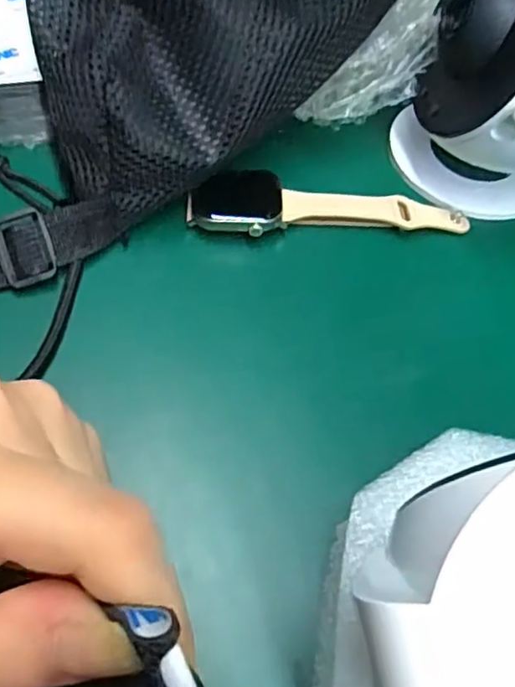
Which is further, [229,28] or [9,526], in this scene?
[229,28]

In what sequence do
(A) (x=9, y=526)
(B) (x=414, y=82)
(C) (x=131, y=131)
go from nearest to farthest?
(A) (x=9, y=526)
(C) (x=131, y=131)
(B) (x=414, y=82)

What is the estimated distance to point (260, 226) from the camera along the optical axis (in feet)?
0.900

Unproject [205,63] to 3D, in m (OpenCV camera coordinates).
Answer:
(-0.021, -0.115, 0.242)

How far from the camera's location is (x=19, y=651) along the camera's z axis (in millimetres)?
107

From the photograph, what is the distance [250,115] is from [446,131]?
0.286 ft

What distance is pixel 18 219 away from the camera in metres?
0.252

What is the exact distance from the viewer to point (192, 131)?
253mm

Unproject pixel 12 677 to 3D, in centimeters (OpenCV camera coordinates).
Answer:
(-4.0, 5.3, 10.8)

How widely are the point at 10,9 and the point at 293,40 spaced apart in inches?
6.01

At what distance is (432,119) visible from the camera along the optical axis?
280mm

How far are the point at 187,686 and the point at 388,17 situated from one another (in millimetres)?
303

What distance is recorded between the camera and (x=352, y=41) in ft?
0.888

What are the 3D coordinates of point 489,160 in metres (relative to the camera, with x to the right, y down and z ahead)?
(0.103, -0.083, 0.278)

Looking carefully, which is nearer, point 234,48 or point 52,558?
point 52,558

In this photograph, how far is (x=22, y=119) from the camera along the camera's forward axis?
0.285 m

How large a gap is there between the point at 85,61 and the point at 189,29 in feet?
0.146

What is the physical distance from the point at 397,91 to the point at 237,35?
9.0 cm

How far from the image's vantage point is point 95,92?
0.228m

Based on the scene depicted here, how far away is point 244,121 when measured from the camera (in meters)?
0.251

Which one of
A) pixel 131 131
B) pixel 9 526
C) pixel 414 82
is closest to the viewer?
pixel 9 526

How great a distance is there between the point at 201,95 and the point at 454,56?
0.115 metres
